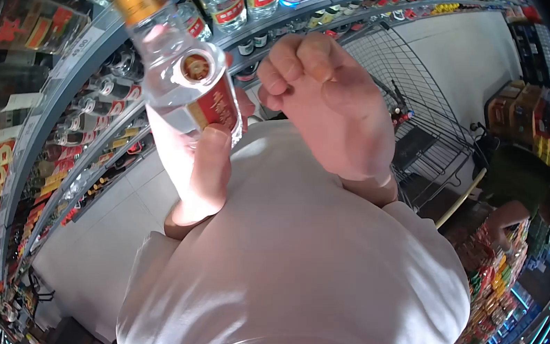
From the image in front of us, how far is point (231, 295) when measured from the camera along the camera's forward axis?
0.565 feet

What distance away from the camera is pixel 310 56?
0.115 metres

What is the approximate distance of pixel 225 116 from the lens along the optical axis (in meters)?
0.134

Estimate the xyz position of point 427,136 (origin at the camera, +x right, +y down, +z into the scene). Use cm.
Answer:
(74.3, -17.8, 82.9)

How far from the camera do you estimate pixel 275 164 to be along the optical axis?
1.177ft

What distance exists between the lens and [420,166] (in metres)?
0.768

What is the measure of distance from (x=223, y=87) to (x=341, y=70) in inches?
3.30

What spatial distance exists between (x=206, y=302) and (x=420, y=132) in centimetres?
110.3

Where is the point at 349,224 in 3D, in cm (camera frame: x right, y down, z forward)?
(8.8, 6.0, 23.2)

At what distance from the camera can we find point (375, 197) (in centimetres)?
29.6

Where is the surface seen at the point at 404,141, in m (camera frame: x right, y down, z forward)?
(0.637, -0.156, 0.901)

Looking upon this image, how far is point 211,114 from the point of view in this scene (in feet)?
0.397

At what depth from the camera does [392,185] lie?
12.48 inches

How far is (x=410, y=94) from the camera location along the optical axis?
0.876 meters
